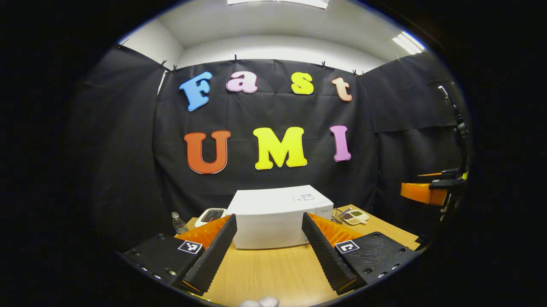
the spot at pixel (206, 120) camera range ... 77.0 centimetres
the spot at pixel (197, 79) ↔ the spot at pixel (261, 85) distance ... 49.0 centimetres
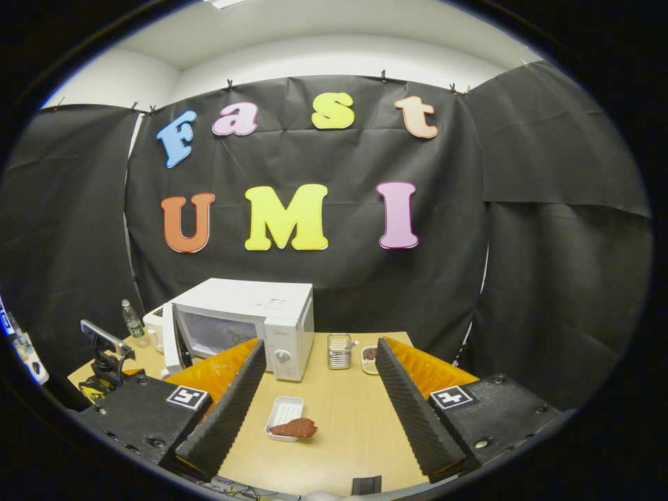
the spot at pixel (263, 157) camera range ... 87.1 centimetres
the spot at pixel (206, 146) ↔ the spot at pixel (190, 344) distance ... 97.0 centimetres
